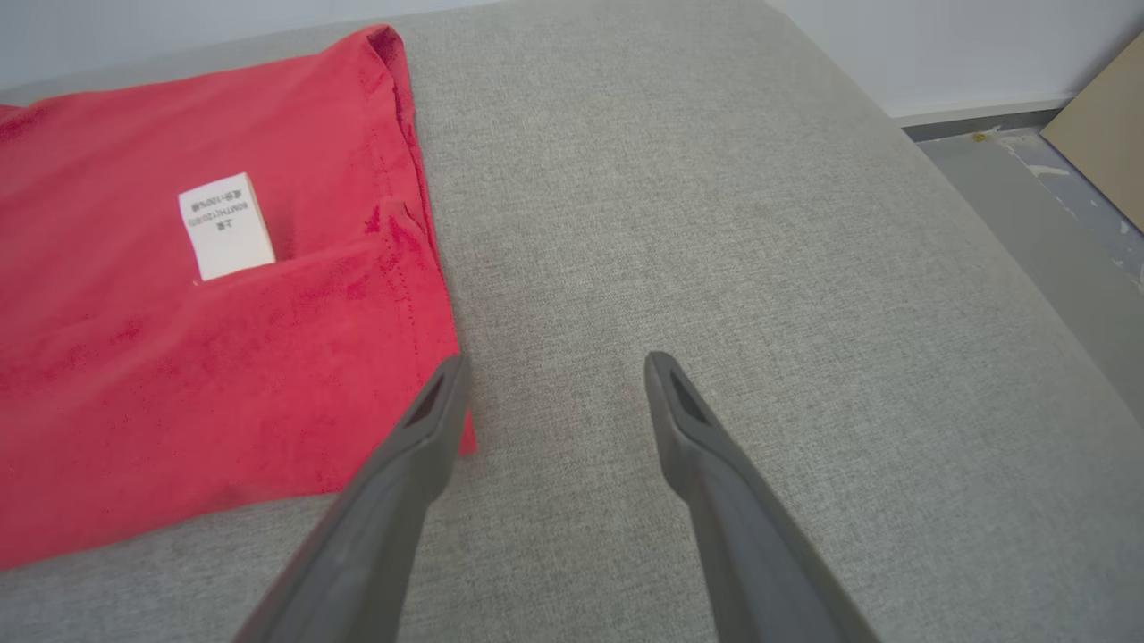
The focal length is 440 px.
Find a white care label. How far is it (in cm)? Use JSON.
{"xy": [224, 221], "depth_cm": 14.8}
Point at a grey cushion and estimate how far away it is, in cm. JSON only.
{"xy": [693, 208], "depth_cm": 19.2}
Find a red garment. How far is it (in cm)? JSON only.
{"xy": [208, 396], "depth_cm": 14.0}
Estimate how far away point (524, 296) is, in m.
0.165
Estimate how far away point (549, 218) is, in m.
0.183
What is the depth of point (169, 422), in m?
0.135
